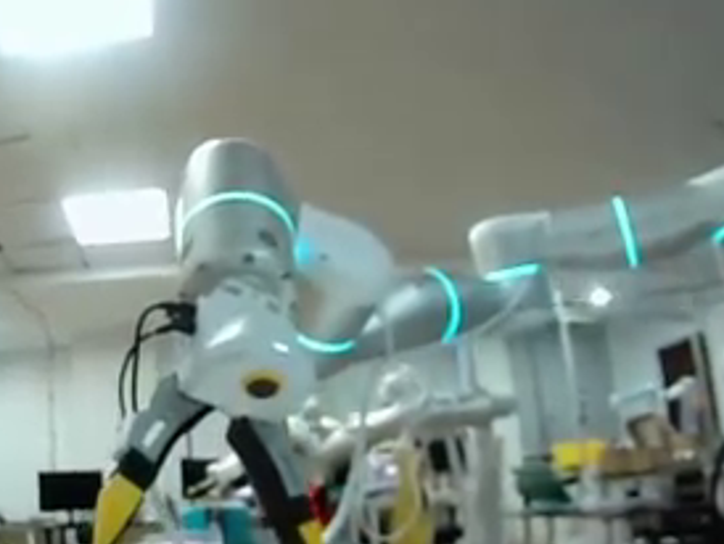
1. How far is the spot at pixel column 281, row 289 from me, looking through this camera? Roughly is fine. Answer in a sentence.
Along the camera's viewing axis, the spot at pixel column 281, row 289 is 0.4 m out.
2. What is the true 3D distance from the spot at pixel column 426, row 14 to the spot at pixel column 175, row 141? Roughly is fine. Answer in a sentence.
distance from the spot at pixel column 426, row 14 to the spot at pixel column 175, row 141 is roughly 1.4 m
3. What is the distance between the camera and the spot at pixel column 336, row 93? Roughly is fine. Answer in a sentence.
Relative to the camera, the spot at pixel column 336, row 93 sits at a depth of 2.6 m.
